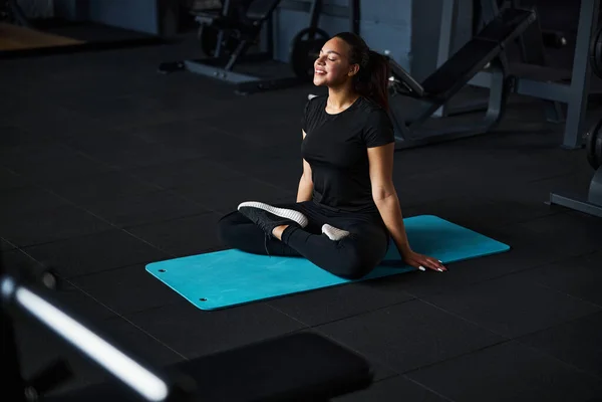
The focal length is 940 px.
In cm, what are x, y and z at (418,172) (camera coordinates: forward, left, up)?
(429, -54, 13)

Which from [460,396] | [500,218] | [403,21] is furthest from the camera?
[403,21]

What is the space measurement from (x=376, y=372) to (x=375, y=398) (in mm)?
145

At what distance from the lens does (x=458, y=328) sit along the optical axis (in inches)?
106

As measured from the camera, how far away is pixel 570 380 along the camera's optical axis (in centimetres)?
239

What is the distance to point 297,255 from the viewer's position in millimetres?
3184

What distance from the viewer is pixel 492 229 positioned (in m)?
3.53

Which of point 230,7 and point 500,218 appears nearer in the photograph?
point 500,218

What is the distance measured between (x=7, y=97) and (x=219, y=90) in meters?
1.31

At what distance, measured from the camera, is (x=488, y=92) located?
6.04 metres

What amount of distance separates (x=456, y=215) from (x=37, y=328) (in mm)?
2726

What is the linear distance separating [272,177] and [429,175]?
0.71 m

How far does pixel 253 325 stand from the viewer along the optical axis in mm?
2705

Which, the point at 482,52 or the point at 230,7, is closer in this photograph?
the point at 482,52

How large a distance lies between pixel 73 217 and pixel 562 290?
72.3 inches

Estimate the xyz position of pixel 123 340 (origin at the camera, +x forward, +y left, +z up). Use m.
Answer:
(1.10, 0.21, -0.16)

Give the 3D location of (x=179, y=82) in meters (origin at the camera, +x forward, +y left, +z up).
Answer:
(6.29, 0.81, 0.79)

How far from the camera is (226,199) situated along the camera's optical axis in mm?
3855

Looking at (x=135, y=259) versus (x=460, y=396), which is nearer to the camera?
(x=460, y=396)

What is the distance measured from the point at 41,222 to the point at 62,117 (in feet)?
6.11

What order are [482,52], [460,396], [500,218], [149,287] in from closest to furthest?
1. [460,396]
2. [149,287]
3. [500,218]
4. [482,52]

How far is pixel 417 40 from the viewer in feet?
19.7

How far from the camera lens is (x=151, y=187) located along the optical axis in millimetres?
4027
